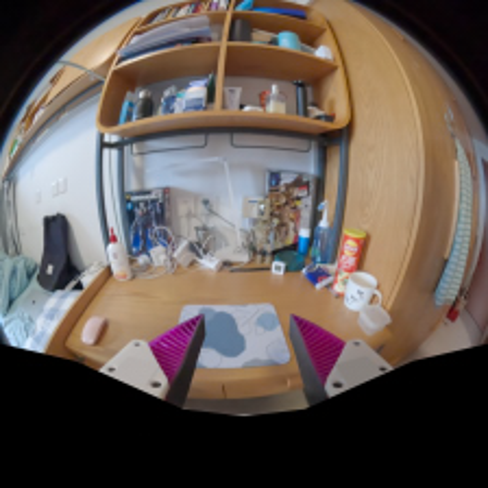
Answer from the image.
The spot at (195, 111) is 21.7 inches above the work surface.
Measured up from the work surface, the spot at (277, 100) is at 23.5 inches.
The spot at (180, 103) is 23.9 inches above the work surface.
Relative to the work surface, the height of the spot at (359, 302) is 1.6 inches.
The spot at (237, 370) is 0.0 inches above the work surface.
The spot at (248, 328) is 0.0 inches above the work surface.
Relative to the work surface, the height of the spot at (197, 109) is 22.3 inches.
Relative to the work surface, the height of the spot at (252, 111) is 21.6 inches.
